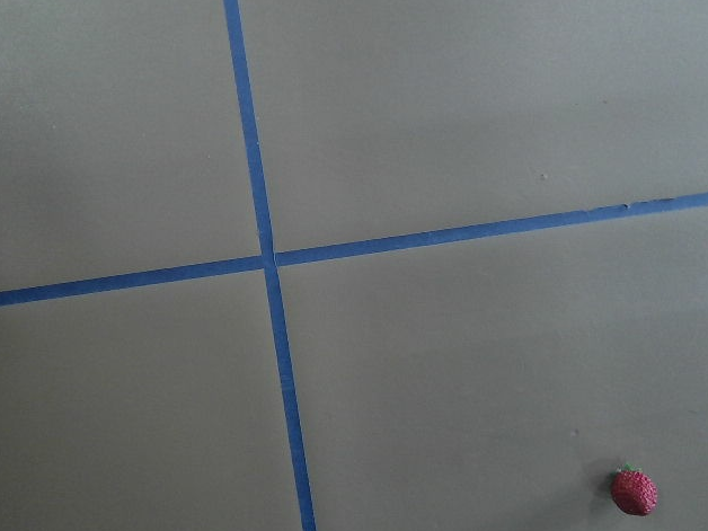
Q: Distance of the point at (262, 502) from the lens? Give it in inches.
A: 15.0 inches
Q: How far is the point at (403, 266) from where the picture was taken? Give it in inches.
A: 15.0 inches
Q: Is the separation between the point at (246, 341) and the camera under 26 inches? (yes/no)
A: Yes
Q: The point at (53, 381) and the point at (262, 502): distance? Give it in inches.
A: 6.8 inches
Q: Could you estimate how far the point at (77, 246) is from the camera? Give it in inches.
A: 14.6 inches
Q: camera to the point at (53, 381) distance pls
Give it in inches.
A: 14.7 inches
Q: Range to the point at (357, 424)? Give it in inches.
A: 15.0 inches
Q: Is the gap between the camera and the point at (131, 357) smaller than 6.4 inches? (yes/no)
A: No
